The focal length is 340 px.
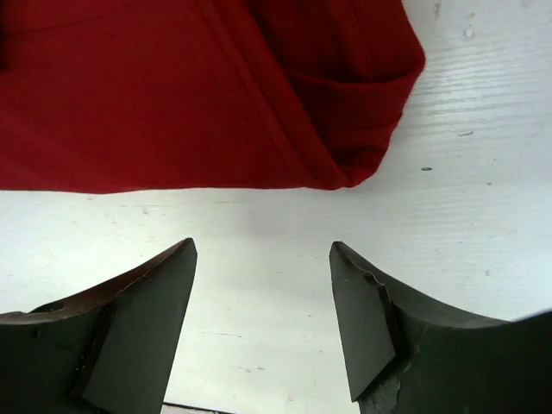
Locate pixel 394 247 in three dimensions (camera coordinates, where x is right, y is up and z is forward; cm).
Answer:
(6.5, -2.0, 18.6)

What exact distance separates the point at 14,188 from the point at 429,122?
0.247 m

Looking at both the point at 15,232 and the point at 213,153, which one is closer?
the point at 213,153

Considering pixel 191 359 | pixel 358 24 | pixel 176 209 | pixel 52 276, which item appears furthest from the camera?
pixel 191 359

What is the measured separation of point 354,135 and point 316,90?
24mm

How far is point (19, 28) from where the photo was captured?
148 millimetres

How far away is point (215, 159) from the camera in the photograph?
167 millimetres

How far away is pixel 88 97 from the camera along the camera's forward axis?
0.160 metres

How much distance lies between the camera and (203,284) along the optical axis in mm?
247

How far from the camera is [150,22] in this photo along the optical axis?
13.5 cm

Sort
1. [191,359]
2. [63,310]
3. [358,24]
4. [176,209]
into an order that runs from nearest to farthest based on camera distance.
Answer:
[63,310], [358,24], [176,209], [191,359]

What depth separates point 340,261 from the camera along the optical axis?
0.130 meters

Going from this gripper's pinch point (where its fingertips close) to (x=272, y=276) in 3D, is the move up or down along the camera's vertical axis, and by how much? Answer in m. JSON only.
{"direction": "down", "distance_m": 0.026}

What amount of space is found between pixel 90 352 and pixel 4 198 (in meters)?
0.236

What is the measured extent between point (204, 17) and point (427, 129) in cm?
10.1

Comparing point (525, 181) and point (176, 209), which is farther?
point (176, 209)

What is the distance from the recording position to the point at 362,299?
99 millimetres

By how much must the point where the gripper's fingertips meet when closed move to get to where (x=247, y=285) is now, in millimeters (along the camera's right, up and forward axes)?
(-13, -35, 86)

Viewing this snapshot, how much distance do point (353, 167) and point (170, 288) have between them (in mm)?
91

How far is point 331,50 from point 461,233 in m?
0.111

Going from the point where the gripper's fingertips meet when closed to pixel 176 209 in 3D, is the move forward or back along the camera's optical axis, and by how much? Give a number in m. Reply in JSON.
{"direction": "forward", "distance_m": 0.056}

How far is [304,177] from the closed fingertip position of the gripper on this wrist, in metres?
0.039

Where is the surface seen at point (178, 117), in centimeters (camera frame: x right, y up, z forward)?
(-4.5, 4.4, 15.7)

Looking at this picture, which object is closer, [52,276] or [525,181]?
[525,181]

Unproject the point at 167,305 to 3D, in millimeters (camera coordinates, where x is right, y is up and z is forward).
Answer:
(-36, -31, 113)

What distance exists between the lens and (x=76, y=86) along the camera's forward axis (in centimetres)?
15.8

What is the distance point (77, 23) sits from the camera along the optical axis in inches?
5.57
